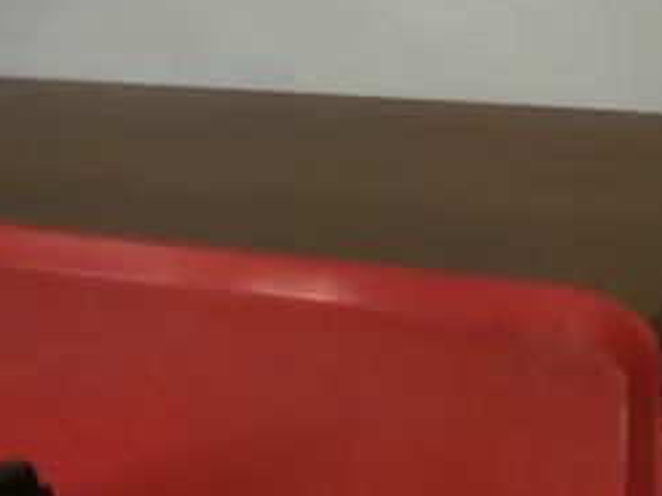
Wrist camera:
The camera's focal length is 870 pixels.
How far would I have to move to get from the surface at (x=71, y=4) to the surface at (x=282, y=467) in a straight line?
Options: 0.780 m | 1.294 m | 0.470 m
0.470 m

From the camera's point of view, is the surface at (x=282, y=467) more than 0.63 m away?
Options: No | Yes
No

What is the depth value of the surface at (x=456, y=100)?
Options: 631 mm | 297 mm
631 mm

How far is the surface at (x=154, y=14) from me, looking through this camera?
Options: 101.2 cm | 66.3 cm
66.3 cm

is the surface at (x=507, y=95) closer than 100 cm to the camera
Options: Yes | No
Yes

